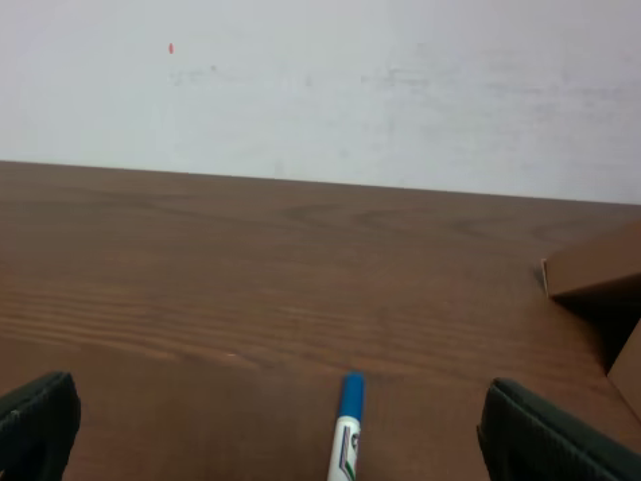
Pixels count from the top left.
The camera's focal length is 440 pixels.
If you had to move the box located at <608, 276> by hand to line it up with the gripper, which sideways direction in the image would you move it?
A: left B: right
A

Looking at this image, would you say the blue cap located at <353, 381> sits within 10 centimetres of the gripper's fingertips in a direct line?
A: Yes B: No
B

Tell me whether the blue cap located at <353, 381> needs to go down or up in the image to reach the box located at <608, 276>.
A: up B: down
A

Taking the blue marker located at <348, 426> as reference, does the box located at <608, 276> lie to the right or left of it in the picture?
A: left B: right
B

